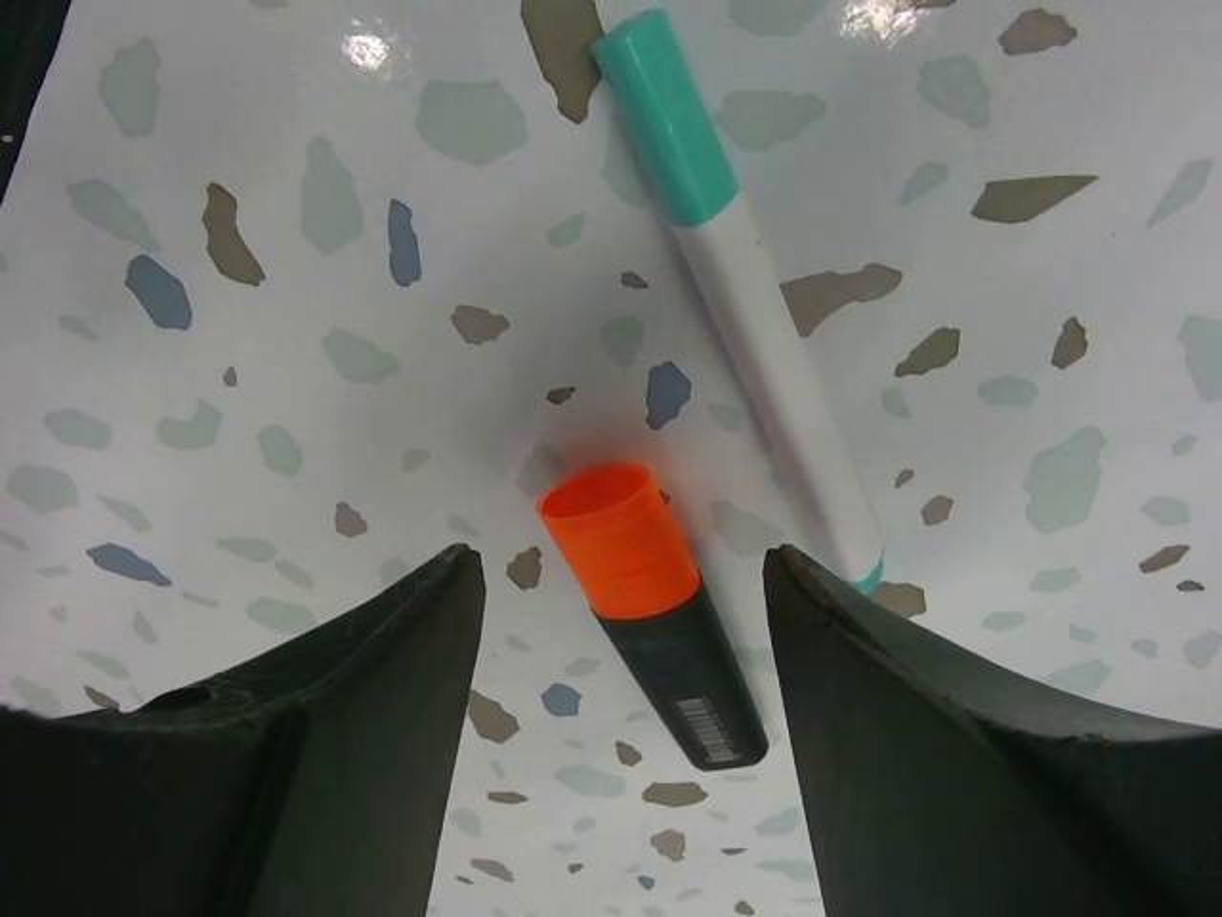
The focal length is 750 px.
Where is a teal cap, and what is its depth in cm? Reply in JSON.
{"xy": [669, 123], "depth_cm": 11.5}
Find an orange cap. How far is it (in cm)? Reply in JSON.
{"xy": [638, 610], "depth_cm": 16.9}
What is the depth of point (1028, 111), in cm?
11.6
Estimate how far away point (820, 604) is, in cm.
10.8
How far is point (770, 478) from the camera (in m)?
0.165
